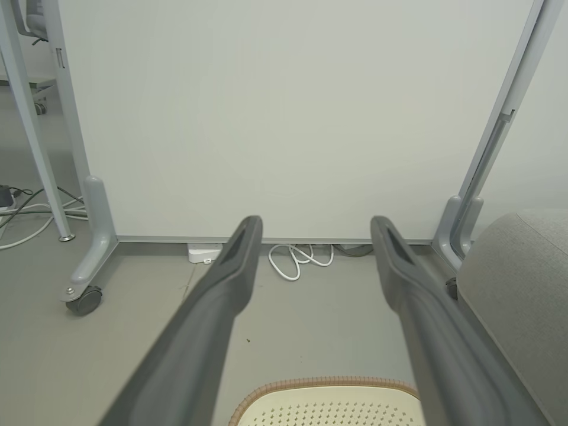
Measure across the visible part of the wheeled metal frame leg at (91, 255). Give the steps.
Actual size ≈ 23.4 cm
Edges: (84, 292), (105, 190)
Size in pixels = √((105 − 84)² + (292 − 190)²) = 104 px
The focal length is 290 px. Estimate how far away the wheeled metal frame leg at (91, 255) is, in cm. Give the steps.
Depth = focal length × actual size / size in pixels = 290 × 23.4 / 104 = 65.2 cm
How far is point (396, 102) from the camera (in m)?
0.678
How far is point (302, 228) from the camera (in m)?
0.813
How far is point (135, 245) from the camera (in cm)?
81.5
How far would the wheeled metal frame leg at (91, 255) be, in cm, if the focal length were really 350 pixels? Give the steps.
Depth = focal length × actual size / size in pixels = 350 × 23.4 / 104 = 78.7 cm
